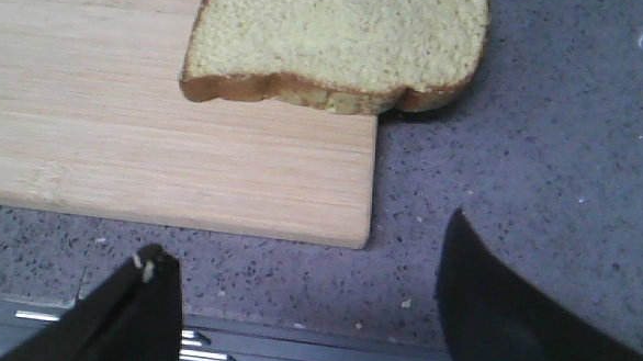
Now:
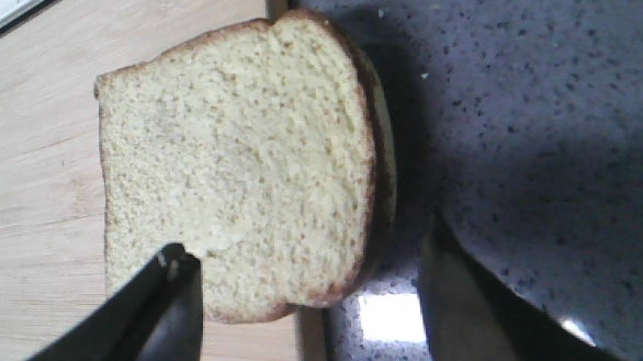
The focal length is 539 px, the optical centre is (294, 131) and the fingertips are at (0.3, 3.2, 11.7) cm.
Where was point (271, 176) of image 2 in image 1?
[407, 14]
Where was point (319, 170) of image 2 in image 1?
[448, 21]
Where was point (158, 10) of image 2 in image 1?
out of view
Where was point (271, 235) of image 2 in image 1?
[400, 47]
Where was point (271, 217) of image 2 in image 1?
[402, 37]
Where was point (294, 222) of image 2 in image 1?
[422, 44]
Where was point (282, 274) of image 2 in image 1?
[405, 71]
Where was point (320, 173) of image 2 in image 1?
[448, 22]
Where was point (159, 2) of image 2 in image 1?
out of view
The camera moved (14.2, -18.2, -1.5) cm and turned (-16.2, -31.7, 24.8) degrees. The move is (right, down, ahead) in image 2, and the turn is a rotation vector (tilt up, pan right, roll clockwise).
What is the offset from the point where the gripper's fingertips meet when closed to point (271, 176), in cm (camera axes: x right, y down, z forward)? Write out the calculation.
In image 1: (407, 14)
Lens distortion: small
Without the rotation = (407, 14) rotated by (16.2, 31.7, -24.8) degrees = (700, -375)
Disparity in y = -375 - 176 = -551 px
Pixels from centre = -375 - 131 = -506 px
Depth = (focal length * move down - pixels from centre * move ahead) / disparity = (539 * (-18.2) - (-506) * (-1.5)) / (-551) = (-9809.8 - 759) / (-551) = -10568.8 / (-551) = 19.2 cm
Right of the camera = (x - centre x) * depth / focal length = (271 - 294) * 19.2 / 539 = -0.8 cm
Down from the camera = (y - centre y) * depth / focal length = (176 - 131) * 19.2 / 539 = 1.6 cm
Offset = (right, down, depth) - fingertips = (-0.8, 1.6, 19.2) - (0.3, 3.2, 11.7) = (-1.1, -1.6, 7.5) cm
Between the fingers? no
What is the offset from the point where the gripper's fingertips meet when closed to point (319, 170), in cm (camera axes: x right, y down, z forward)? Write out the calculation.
In image 1: (448, 21)
Lens distortion: small
Without the rotation = (448, 21) rotated by (16.2, 31.7, -24.8) degrees = (781, -419)
Disparity in y = -419 - 170 = -589 px
Pixels from centre = -419 - 131 = -550 px
Depth = (focal length * move down - pixels from centre * move ahead) / disparity = (539 * (-18.2) - (-550) * (-1.5)) / (-589) = (-9809.8 - 825) / (-589) = -10634.8 / (-589) = 18.1 cm
Right of the camera = (x - centre x) * depth / focal length = (319 - 294) * 18.1 / 539 = 0.8 cm
Down from the camera = (y - centre y) * depth / focal length = (170 - 131) * 18.1 / 539 = 1.3 cm
Offset = (right, down, depth) - fingertips = (0.8, 1.3, 18.1) - (0.3, 3.2, 11.7) = (0.5, -1.9, 6.4) cm
Between the fingers? no
